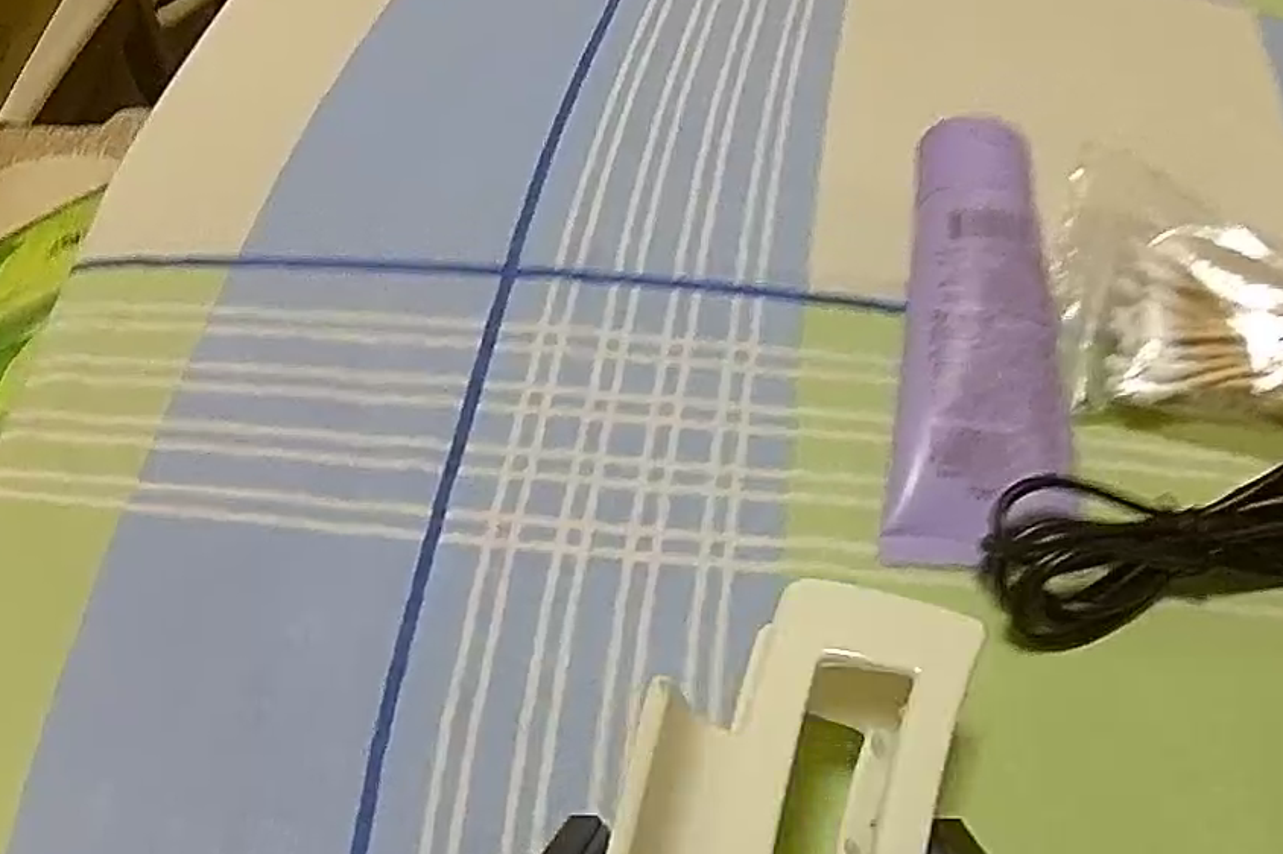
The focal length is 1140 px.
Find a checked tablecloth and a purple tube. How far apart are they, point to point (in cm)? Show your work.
Checked tablecloth: at (557, 61), depth ~ 29.3 cm
Purple tube: at (975, 335), depth ~ 22.9 cm
Offset in the image plane ~ 14.1 cm
Depth offset = 29.3 - 22.9 = 6.4 cm
Total distance = sqrt(offset in the image plane**2 + depth offset**2) = sqrt(14.1**2 + 6.4**2) = 15.5 cm
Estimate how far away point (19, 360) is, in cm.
44.4
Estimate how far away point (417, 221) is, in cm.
25.9
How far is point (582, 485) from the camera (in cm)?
22.5
